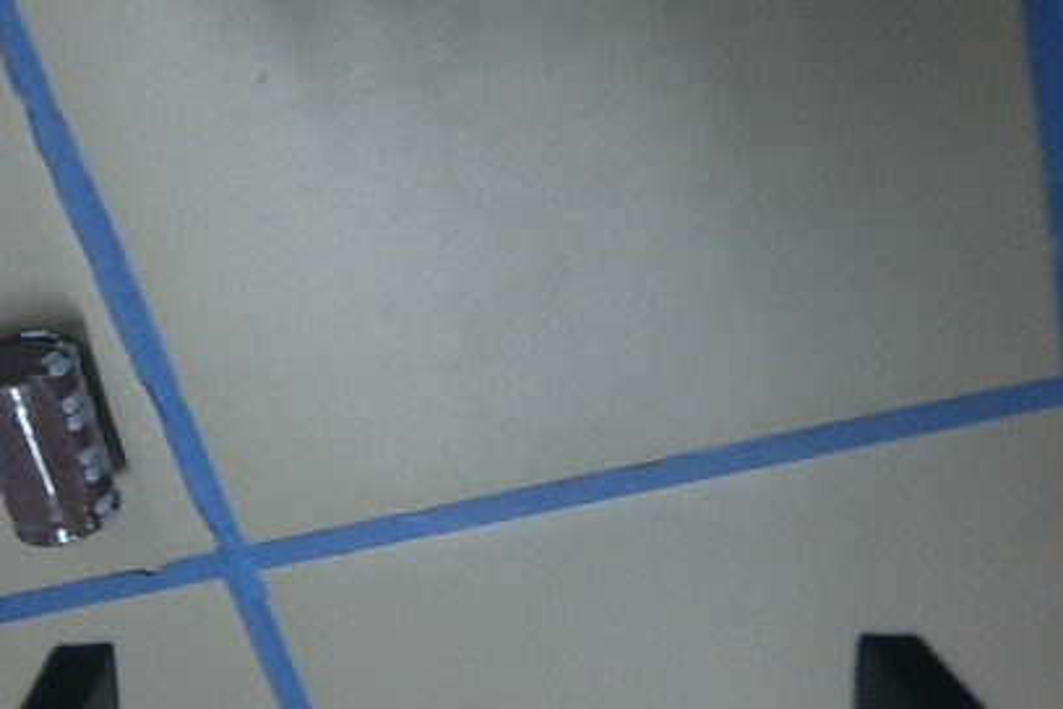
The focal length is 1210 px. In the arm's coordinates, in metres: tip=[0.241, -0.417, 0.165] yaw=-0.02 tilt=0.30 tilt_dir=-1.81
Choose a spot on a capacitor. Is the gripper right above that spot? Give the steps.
Capacitor: pixel (42, 418)
Where the gripper would land: (473, 211)
Error right in the picture ≈ -0.110 m
Error up in the picture ≈ -0.048 m
Picture right, in the arm's axes = (cos(yaw), sin(yaw)) = (cos(-0.02), sin(-0.02)) = (1.000, -0.020)
Picture up, in the arm's axes = (-sin(yaw), cos(yaw)) = (0.020, 1.000)
Move = error right · picture right + error up · picture up = -0.110 · (1.000, -0.020) + (-0.048) · (0.020, 1.000) = (-0.111, -0.046) m
New position = tip + move = (0.241, -0.417) + (-0.111, -0.046) = (0.130, -0.463) m
Distance to move = √((-0.111)² + (-0.046)²) = 0.120 m
Lined up (within 0.02 m)? 0.120 ≥ 0.02, so no
